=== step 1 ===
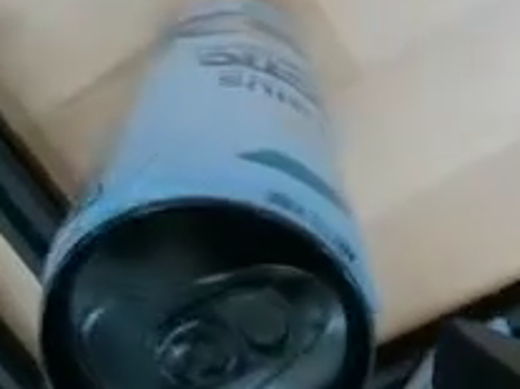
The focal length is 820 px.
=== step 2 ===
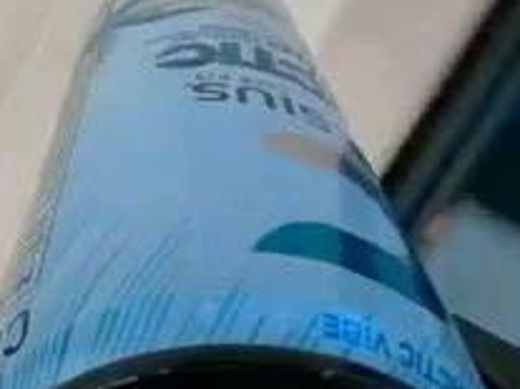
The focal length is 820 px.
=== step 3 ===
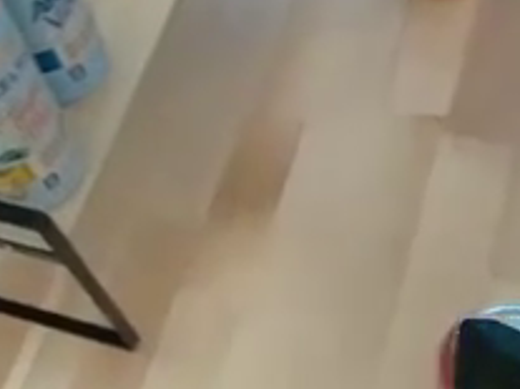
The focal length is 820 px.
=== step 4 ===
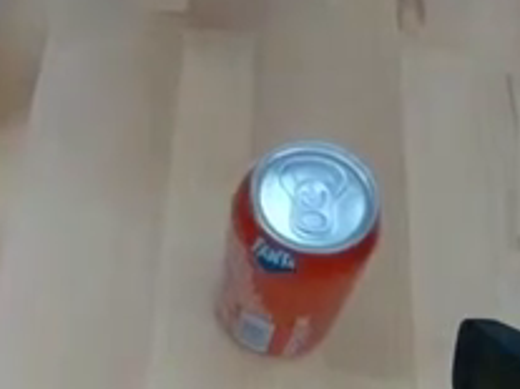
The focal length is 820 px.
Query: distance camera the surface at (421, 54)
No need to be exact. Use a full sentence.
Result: The estimated depth of the surface at (421, 54) from the camera is 56 cm.
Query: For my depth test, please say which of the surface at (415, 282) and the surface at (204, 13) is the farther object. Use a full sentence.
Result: Of the surface at (415, 282) and the surface at (204, 13), the one farther from the camera is the surface at (204, 13).
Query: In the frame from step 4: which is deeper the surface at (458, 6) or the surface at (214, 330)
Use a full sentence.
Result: Of the surface at (458, 6) and the surface at (214, 330), the camera is farther from the surface at (458, 6).
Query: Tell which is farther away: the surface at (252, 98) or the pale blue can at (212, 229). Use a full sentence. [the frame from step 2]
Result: In terms of distance to the camera, between the surface at (252, 98) and the pale blue can at (212, 229) the larger belongs to the surface at (252, 98).
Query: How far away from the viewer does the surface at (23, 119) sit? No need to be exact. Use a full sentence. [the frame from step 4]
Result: In camera coordinates, the surface at (23, 119) has a depth of 50 cm.
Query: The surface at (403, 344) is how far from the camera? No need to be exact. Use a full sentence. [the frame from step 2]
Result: The surface at (403, 344) appears at a camera distance of 7 cm.
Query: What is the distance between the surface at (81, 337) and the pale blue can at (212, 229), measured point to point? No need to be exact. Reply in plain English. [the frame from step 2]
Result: Straight-line distance, the surface at (81, 337) to the pale blue can at (212, 229): 2 cm.
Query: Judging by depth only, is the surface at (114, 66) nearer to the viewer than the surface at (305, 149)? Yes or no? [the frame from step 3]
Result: Yes.
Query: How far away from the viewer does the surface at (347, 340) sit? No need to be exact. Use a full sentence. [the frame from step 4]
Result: The camera sees the surface at (347, 340) at a depth of 46 cm.
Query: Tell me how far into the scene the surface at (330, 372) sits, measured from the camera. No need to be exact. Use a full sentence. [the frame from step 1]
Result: From where the picture was taken, the surface at (330, 372) is about 14 cm away.
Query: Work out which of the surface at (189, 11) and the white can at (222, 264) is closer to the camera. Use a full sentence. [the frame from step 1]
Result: When the surface at (189, 11) and the white can at (222, 264) are compared by distance to the camera, the closer is the white can at (222, 264).
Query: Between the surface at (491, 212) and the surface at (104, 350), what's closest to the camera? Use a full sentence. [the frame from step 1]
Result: Comparing the surface at (491, 212) and the surface at (104, 350), the smaller distance from the camera belongs to the surface at (104, 350).
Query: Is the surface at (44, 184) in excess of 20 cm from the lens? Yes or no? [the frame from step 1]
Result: Yes.
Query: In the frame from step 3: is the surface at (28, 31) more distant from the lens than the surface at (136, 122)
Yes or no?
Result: No.
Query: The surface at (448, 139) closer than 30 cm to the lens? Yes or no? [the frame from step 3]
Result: No.
